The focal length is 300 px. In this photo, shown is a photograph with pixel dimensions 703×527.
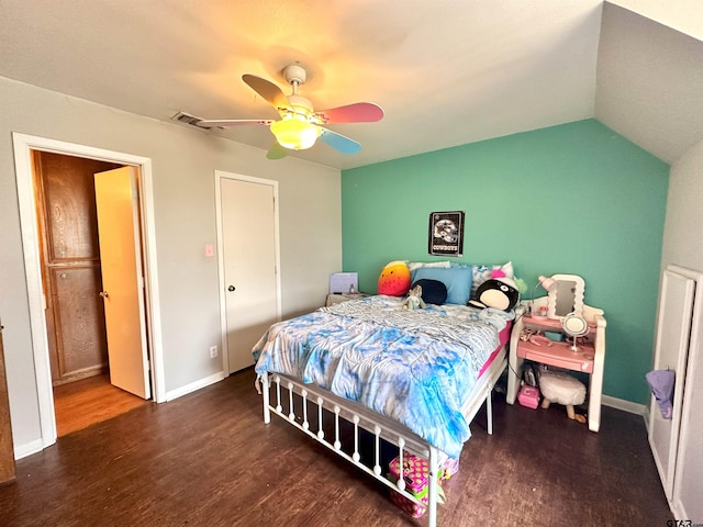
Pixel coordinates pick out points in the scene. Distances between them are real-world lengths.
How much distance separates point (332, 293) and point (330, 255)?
539 millimetres

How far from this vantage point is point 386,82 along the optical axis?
1.86 meters

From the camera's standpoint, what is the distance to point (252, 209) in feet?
10.4

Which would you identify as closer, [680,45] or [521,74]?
[680,45]

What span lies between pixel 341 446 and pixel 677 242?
2550mm

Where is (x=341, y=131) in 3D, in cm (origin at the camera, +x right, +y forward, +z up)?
(-10, 269, 121)

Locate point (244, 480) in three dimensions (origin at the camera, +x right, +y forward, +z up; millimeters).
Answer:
(-635, 1749, -1286)

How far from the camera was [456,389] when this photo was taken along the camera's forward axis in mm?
1483

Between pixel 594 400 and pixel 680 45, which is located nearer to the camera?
pixel 680 45

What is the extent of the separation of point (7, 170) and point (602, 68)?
11.7 ft

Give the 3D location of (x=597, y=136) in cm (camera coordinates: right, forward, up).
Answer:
(200, 241, 104)

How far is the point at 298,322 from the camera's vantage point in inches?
88.1

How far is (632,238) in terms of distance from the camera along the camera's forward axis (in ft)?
7.62

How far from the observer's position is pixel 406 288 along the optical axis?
327cm

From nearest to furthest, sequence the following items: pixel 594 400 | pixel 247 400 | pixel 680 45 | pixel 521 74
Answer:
pixel 680 45, pixel 521 74, pixel 594 400, pixel 247 400

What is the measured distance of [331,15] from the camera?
1301 millimetres

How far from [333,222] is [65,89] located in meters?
2.81

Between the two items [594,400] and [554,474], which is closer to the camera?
[554,474]

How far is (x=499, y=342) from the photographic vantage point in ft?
7.29

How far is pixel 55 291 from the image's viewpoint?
292cm

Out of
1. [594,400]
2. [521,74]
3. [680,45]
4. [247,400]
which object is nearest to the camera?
[680,45]

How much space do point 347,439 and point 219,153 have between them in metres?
2.74

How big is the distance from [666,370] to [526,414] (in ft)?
3.22
